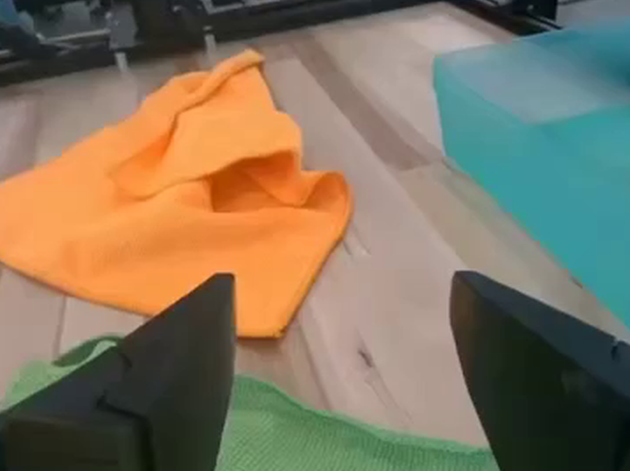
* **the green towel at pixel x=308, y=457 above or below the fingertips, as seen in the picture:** below
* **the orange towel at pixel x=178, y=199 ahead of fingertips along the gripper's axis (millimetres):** 241
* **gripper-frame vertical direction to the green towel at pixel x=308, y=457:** down
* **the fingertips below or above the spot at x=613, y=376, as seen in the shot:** above
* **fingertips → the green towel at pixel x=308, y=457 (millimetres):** 143
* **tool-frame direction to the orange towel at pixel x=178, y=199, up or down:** down
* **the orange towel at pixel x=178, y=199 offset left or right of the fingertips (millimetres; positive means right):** -81
